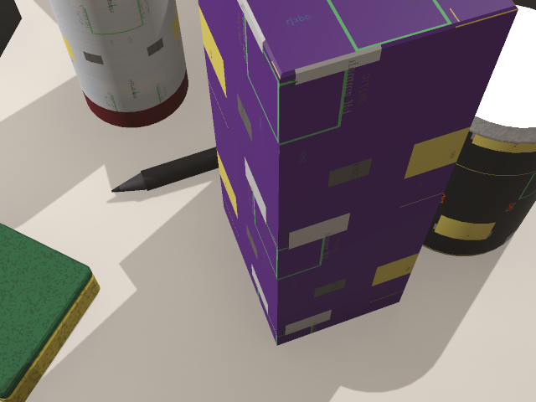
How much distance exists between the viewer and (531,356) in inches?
13.32

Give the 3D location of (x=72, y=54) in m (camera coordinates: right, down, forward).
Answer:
(-0.103, -0.077, 0.369)

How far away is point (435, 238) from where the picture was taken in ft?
1.153

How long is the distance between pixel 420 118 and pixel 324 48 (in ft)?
0.162

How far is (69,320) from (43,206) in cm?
7.6

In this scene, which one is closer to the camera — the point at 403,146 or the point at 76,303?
the point at 403,146

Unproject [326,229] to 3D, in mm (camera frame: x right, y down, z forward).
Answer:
(21, 10, 250)

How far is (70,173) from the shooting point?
392 mm

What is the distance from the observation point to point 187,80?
418 mm

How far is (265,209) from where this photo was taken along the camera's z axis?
0.821ft

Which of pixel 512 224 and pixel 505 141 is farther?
pixel 512 224

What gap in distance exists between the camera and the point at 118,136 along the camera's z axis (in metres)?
0.405

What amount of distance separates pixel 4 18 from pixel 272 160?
0.293m

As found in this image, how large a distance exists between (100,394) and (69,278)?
5.6cm

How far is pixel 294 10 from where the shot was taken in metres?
0.179

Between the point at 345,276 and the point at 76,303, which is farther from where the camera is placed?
the point at 76,303

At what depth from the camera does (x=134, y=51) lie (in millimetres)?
356

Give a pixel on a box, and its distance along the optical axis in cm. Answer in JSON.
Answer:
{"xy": [341, 139], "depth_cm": 20.3}
